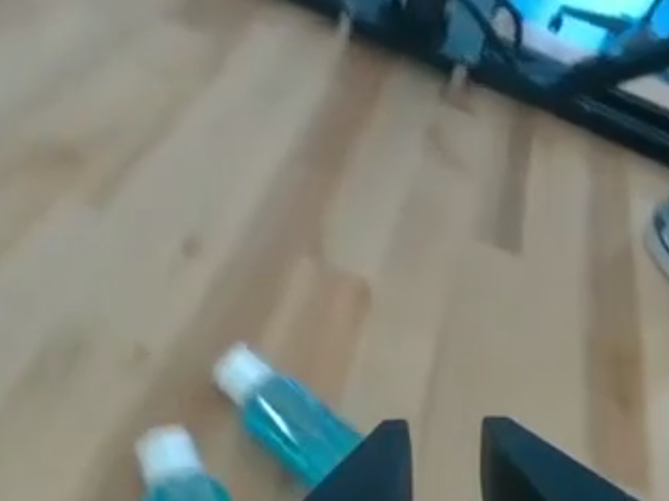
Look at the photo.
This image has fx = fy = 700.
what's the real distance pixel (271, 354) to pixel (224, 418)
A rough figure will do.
About 45mm
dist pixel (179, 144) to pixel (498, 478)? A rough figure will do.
About 386mm
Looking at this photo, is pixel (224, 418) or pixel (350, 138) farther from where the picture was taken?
Pixel (350, 138)
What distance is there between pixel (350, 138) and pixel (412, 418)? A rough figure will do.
About 233mm
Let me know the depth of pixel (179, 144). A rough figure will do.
About 444mm
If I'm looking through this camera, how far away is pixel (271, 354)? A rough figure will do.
About 348mm
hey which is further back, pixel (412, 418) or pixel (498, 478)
Pixel (412, 418)
